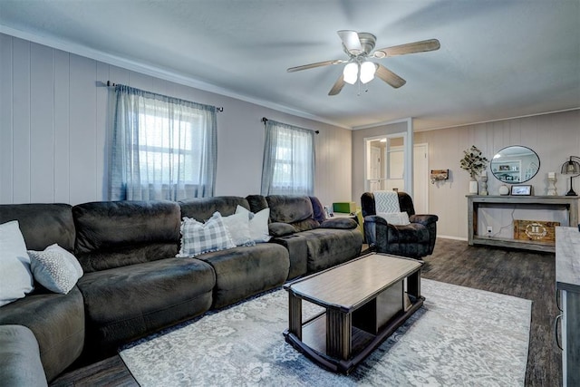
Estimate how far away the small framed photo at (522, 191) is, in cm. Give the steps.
Edges: (510, 190), (532, 190)
Physical size ~ 38.3 cm
Apparent size = 532 - 510 = 22 px
Focal length ~ 280 px
Distance from the camera = focal length * physical size / apparent size = 280 * 38.3 / 22 = 487.5 cm
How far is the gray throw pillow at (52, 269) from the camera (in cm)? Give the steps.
Edges: (30, 269), (82, 269)
Physical size ~ 31.6 cm
Apparent size = 82 - 30 = 52 px
Distance from the camera = focal length * physical size / apparent size = 280 * 31.6 / 52 = 170.2 cm
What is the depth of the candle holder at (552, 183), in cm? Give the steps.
Edges: (551, 171), (551, 195)
Physical size ~ 39.8 cm
Apparent size = 195 - 171 = 24 px
Distance from the camera = focal length * physical size / apparent size = 280 * 39.8 / 24 = 464.3 cm
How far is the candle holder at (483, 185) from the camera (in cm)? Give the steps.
Edges: (483, 174), (484, 195)
Physical size ~ 41.0 cm
Apparent size = sqrt((484 - 483)**2 + (195 - 174)**2) = 21 px
Distance from the camera = focal length * physical size / apparent size = 280 * 41.0 / 21 = 546.7 cm
